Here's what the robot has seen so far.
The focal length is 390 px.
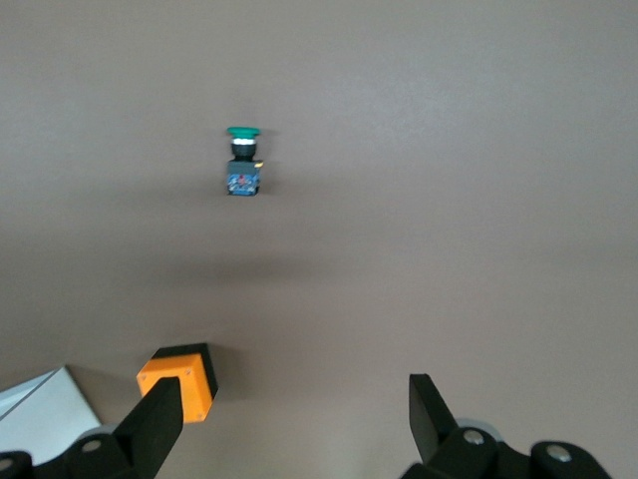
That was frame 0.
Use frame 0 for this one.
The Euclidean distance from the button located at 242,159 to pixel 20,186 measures 29.2 cm.
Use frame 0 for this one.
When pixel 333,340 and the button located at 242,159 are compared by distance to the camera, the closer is the button located at 242,159.
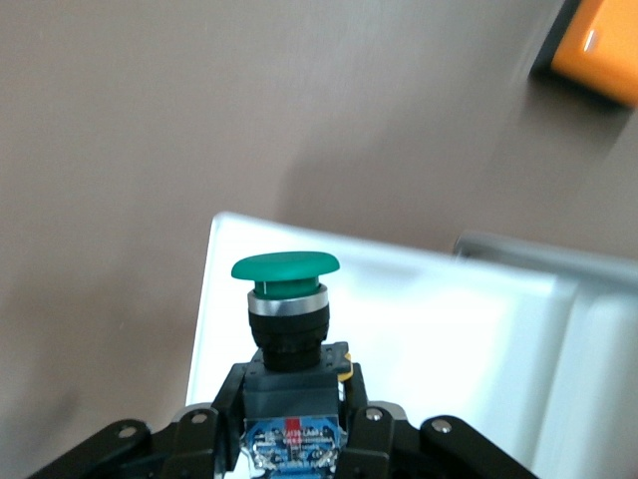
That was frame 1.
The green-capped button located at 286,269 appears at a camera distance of 13.1 cm.
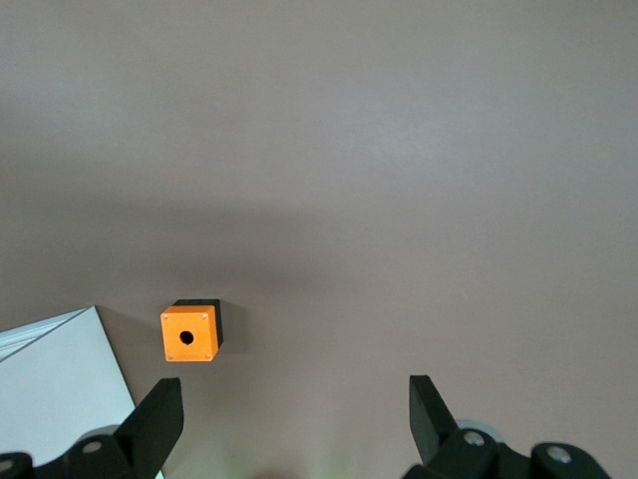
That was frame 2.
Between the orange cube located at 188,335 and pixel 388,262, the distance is 32.6 cm.
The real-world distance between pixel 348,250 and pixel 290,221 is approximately 10.1 cm.
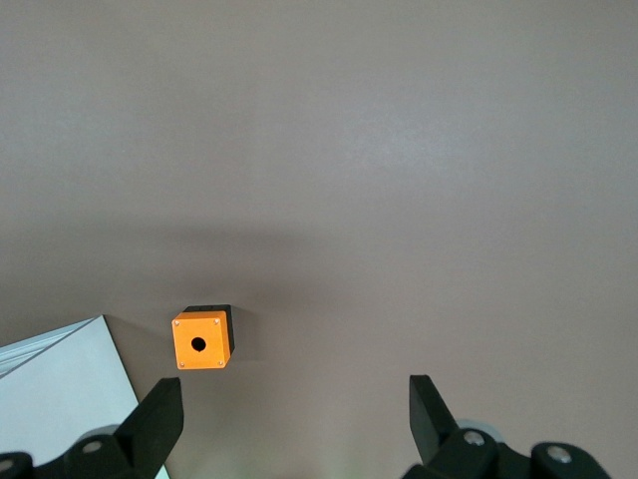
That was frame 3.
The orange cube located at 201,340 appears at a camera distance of 57.2 cm.
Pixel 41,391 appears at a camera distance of 46.5 cm.
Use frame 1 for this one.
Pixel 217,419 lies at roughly 11.6 cm from the camera.
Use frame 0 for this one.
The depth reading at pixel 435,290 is 50.6 cm.
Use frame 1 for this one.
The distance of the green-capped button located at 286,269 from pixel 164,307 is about 23.9 cm.
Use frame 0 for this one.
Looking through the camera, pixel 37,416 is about 47.7 cm away.
